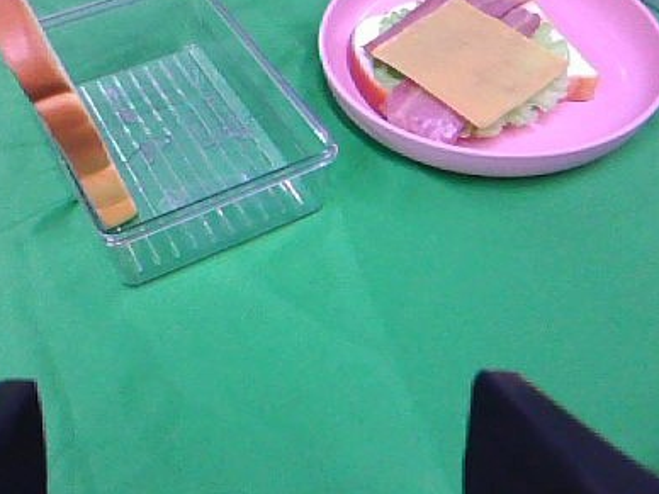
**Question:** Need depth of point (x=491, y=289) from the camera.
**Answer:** 444 millimetres

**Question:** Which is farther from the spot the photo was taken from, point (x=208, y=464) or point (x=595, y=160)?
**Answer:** point (x=595, y=160)

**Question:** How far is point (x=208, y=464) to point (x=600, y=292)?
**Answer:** 217 millimetres

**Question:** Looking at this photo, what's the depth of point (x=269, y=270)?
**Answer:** 447 millimetres

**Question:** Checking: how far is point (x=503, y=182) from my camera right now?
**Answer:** 492 millimetres

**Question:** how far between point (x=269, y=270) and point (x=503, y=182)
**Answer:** 148 millimetres

